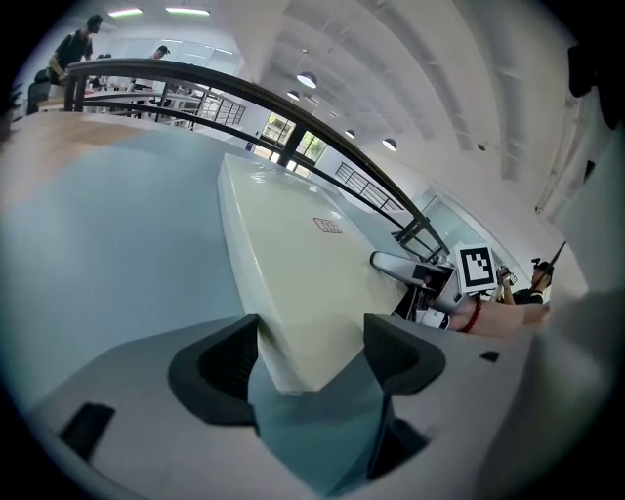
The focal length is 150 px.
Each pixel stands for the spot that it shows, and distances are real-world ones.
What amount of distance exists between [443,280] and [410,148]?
5899 mm

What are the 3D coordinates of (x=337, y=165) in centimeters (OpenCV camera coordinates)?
(118.1, -415.4, 669.2)

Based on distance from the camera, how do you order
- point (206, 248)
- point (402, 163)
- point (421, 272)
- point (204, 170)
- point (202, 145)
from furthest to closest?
point (402, 163) > point (202, 145) > point (204, 170) > point (421, 272) > point (206, 248)

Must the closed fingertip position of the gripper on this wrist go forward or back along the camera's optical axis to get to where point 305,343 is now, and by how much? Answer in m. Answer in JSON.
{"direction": "back", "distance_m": 0.029}

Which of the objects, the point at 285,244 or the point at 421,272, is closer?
the point at 285,244

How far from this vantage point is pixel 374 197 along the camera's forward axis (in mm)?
5216

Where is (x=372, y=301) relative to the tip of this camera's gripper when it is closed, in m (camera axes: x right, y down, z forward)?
(0.045, -0.006, 0.013)

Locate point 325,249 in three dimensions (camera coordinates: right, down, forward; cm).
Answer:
(1.1, 0.0, 13.8)

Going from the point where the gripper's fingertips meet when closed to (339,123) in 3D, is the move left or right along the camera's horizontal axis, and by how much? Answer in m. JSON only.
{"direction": "right", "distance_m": 0.992}

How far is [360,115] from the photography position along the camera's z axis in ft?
13.048

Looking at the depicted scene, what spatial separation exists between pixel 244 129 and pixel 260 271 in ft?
22.040

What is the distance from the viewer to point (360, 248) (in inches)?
6.73

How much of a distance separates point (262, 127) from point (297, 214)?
6.527 meters

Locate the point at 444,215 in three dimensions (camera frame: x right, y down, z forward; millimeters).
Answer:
(4403, -1136, 3923)

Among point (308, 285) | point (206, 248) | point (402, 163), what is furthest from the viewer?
point (402, 163)

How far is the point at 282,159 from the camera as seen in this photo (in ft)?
2.280

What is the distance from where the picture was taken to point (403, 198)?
0.995m

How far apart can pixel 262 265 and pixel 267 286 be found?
0.64 inches

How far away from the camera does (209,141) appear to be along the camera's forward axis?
36.4cm

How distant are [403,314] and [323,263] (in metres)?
0.203

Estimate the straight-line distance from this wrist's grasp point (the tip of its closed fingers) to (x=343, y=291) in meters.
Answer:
0.026

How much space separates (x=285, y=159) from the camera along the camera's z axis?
2.293ft

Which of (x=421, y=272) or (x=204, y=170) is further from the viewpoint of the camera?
(x=204, y=170)

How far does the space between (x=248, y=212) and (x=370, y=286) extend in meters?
0.133

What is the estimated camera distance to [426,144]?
3378 mm

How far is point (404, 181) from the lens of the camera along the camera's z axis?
4301 mm

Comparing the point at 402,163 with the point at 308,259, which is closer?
the point at 308,259
